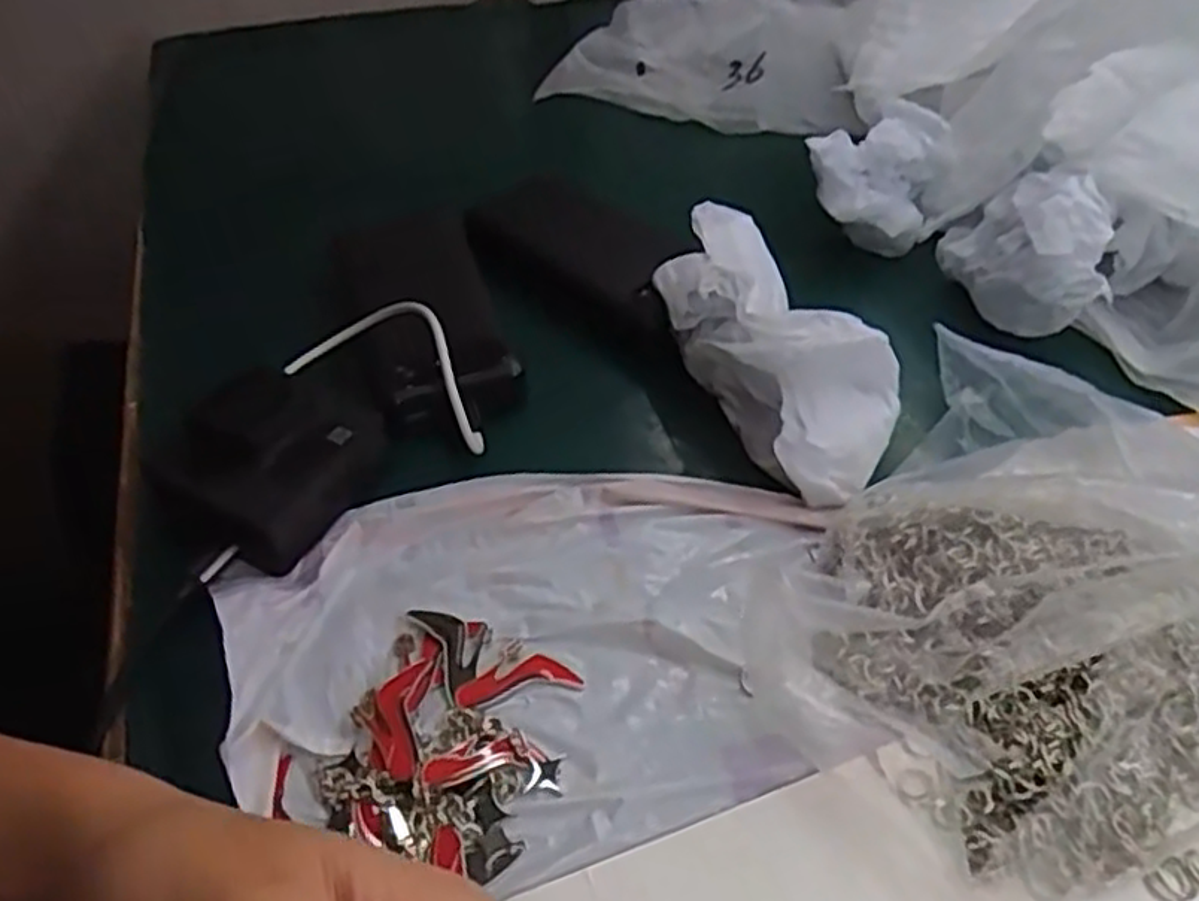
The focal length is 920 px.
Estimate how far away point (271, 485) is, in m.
0.373
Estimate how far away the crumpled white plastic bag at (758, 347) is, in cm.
41.9
